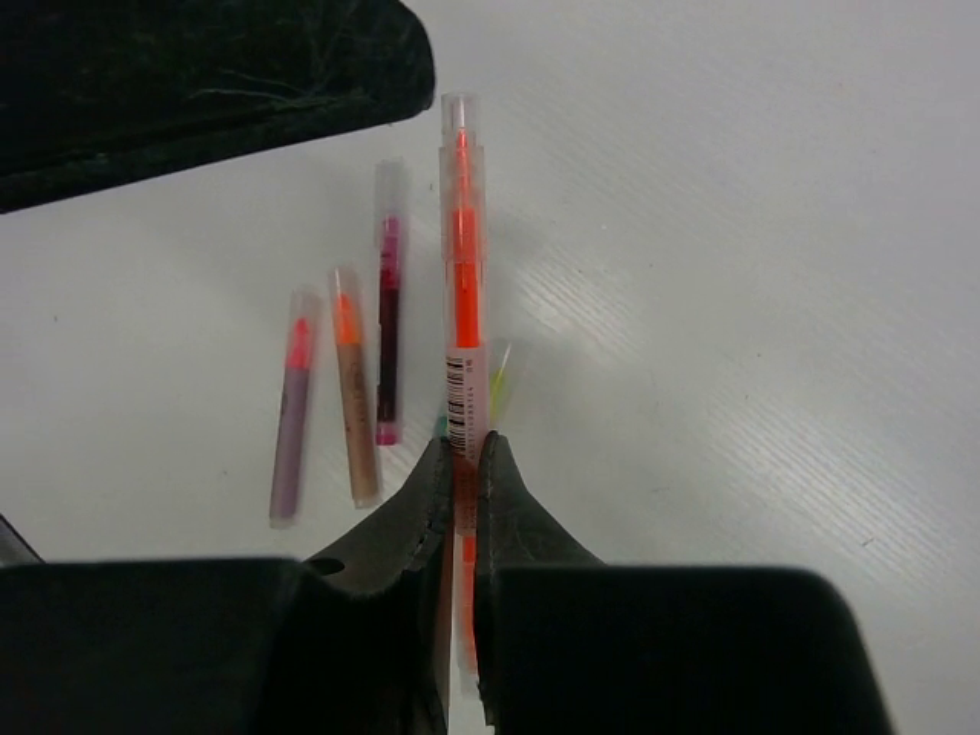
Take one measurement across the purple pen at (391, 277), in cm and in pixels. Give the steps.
True size ≈ 14.1 cm
Edges: (391, 161), (391, 444)
Size in the image = 444 − 161 = 283 px
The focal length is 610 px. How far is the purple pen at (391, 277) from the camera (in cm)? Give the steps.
Depth = focal length × true size / size in the image = 610 × 14.1 / 283 = 30.4 cm
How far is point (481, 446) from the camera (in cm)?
13.6
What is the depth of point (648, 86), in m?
0.279
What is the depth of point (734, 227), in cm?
26.8
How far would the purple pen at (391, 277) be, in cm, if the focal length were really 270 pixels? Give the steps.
Depth = focal length × true size / size in the image = 270 × 14.1 / 283 = 13.5 cm
